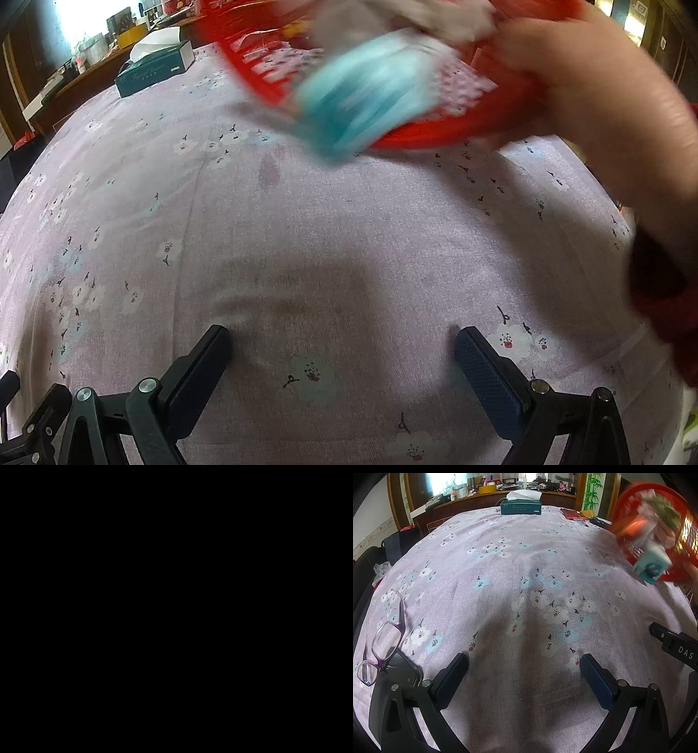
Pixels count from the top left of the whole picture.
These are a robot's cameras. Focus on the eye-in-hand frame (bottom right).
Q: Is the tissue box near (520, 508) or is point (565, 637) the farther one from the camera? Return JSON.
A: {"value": "tissue box near (520, 508)"}
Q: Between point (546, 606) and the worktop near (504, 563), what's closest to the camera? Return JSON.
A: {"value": "point (546, 606)"}
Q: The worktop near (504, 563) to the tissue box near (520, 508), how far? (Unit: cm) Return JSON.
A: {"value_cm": 34.2}
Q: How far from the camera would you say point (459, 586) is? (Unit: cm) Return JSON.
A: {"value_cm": 16.4}
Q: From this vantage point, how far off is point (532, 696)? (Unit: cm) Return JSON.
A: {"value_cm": 9.5}
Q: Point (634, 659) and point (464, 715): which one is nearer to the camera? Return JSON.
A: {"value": "point (464, 715)"}
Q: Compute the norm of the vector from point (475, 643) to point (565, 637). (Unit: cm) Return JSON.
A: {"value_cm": 8.8}
